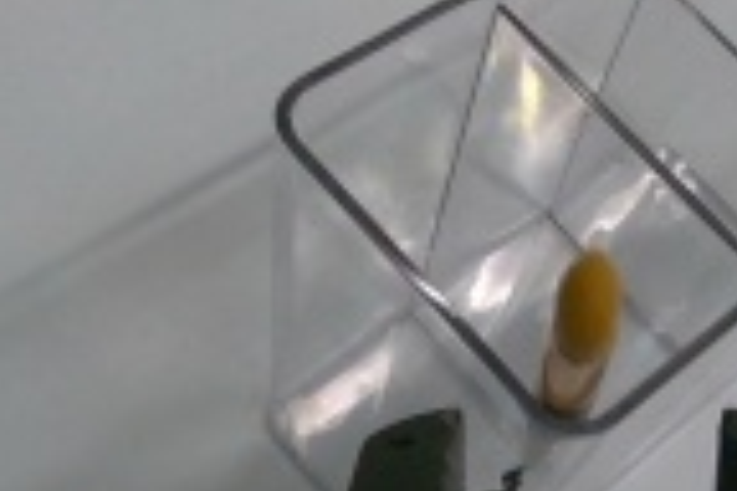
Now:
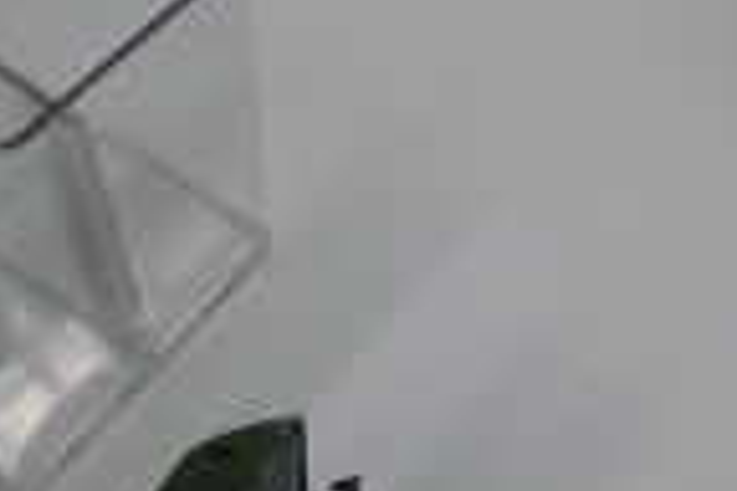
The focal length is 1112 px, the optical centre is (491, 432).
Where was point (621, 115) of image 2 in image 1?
out of view
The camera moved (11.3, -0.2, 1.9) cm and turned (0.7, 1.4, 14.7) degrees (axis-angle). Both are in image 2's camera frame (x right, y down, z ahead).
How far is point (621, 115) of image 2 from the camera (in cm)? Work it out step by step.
Same point in image 1: out of view, so can't triangulate
Depth ~ 28.6 cm
